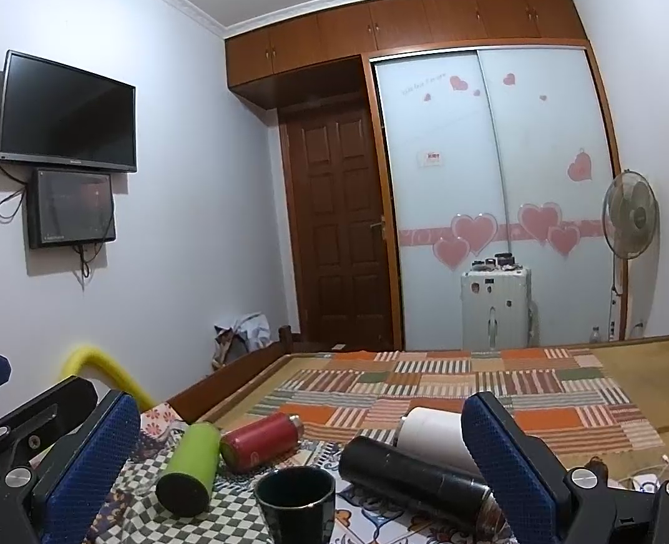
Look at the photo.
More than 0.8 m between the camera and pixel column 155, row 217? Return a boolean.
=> True
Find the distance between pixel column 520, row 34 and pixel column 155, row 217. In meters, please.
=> Approximately 2.45 m
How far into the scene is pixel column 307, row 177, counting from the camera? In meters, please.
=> Approximately 3.11 m
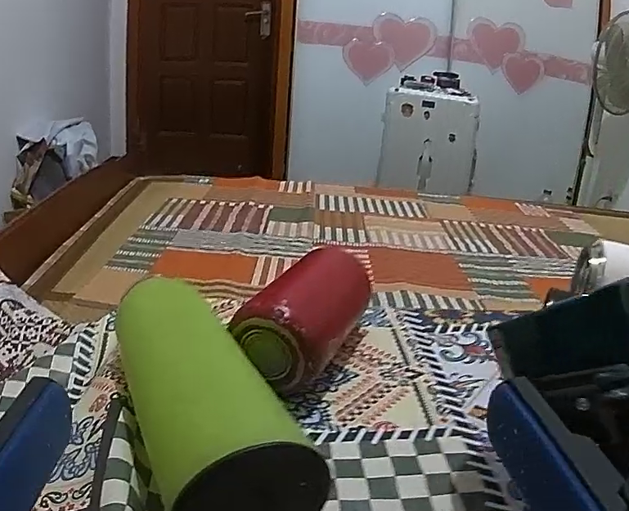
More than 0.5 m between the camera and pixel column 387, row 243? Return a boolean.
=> True
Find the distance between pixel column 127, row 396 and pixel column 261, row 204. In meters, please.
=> Approximately 0.99 m
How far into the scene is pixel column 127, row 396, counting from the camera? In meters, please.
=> Approximately 0.25 m
